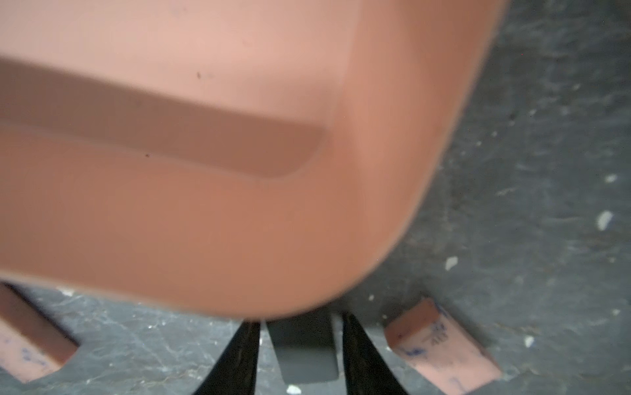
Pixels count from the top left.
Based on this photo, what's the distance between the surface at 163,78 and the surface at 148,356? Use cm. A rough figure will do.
around 12 cm
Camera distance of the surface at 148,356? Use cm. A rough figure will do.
around 11 cm
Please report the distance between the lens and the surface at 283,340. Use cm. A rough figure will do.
around 9 cm
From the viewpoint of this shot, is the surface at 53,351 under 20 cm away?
yes
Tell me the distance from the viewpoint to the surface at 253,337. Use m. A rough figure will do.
around 0.08 m
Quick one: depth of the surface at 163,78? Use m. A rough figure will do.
around 0.06 m
